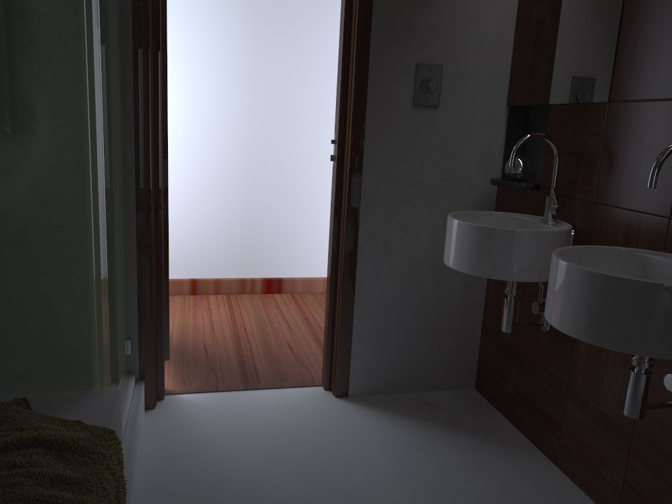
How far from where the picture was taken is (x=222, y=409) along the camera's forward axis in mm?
2371

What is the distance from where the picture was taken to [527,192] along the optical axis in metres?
2.27

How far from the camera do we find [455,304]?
257cm

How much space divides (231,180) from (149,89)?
1.70 metres

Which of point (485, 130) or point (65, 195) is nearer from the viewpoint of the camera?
point (65, 195)

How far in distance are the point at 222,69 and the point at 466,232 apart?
2322mm

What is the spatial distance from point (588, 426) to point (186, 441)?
55.1 inches

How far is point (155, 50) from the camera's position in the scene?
6.99 feet

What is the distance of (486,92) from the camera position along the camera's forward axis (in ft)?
7.84

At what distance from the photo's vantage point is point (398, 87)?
90.4 inches

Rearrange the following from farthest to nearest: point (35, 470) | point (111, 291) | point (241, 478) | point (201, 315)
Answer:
point (201, 315)
point (241, 478)
point (111, 291)
point (35, 470)

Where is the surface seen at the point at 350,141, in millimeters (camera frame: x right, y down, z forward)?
(56, -437, 2298)

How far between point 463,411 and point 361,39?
1571 millimetres

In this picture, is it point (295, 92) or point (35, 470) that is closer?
point (35, 470)

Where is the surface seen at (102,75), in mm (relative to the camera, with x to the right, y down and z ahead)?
(-643, -484, 1600)

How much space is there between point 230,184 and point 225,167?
4.6 inches

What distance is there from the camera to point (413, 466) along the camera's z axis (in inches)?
80.4

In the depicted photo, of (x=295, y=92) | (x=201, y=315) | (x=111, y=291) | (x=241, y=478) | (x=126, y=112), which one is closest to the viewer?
(x=111, y=291)

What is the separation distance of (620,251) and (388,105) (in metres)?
1.08

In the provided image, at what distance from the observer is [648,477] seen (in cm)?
167

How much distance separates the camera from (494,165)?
8.10 ft

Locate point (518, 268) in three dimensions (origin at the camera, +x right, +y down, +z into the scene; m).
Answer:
(0.58, 0.05, 1.84)

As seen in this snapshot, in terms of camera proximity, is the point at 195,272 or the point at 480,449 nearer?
the point at 480,449
